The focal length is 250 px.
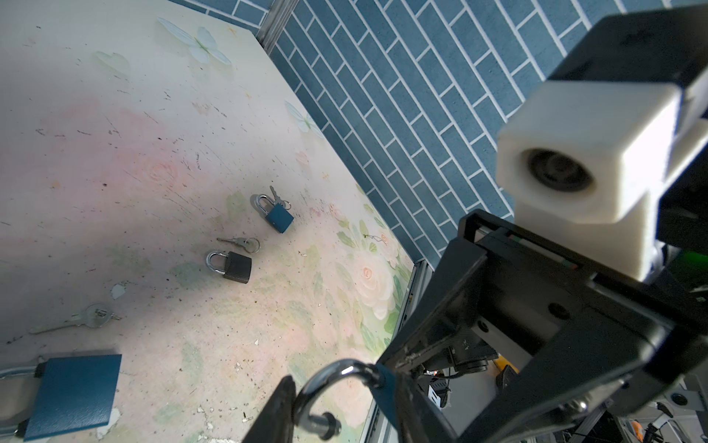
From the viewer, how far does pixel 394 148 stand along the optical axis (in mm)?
667

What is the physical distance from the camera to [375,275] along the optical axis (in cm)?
52.8

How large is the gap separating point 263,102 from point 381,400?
0.56 m

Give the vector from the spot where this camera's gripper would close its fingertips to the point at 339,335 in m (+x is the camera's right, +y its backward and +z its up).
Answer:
(-0.007, -0.289, -0.083)

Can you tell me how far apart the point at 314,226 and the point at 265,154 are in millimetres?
151

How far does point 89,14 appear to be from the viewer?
32.4 cm

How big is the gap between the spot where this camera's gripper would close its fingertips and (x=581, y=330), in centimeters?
8.9

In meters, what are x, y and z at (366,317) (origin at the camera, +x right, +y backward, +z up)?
(0.040, -0.447, -0.127)

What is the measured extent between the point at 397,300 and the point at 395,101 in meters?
0.45

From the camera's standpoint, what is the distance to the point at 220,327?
267mm

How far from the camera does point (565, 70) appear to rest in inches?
2.55

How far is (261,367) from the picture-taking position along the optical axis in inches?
11.01

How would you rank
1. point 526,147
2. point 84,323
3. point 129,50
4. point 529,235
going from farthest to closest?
point 129,50, point 84,323, point 529,235, point 526,147

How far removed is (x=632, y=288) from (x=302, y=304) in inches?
12.69

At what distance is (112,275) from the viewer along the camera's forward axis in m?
0.22

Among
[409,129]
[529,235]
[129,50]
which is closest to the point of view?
[529,235]

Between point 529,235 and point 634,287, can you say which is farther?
point 529,235

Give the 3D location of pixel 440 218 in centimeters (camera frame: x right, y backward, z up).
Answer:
(26.7, -69.1, 5.9)

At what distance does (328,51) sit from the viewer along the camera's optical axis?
2.091 ft

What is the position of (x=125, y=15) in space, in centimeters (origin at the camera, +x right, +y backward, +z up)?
(-31.9, -36.5, 31.1)

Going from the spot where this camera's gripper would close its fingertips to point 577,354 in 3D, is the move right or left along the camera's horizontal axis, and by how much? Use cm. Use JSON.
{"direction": "right", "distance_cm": 8.1}

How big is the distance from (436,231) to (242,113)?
0.55 m

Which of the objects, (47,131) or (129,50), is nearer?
(47,131)

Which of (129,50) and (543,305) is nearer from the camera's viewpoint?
(543,305)

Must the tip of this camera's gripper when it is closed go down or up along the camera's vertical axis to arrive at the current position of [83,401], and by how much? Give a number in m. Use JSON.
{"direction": "down", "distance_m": 0.051}

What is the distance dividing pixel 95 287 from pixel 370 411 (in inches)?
13.75

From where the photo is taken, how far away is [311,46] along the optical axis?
2.130ft
